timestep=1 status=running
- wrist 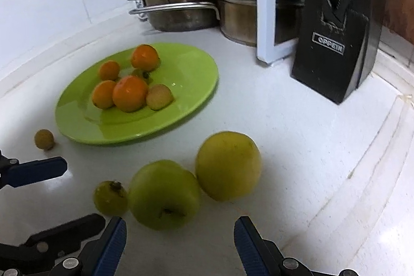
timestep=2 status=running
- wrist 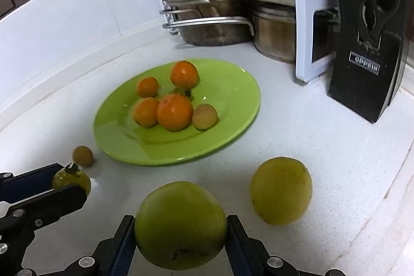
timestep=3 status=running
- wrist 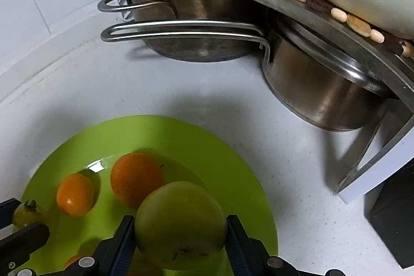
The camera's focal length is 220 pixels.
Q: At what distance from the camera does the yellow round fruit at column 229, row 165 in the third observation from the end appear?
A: 5.5 inches.
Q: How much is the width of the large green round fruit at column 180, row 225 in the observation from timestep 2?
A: 1.8 inches.
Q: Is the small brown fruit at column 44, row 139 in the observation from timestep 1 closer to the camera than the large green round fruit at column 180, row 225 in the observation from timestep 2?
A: No.
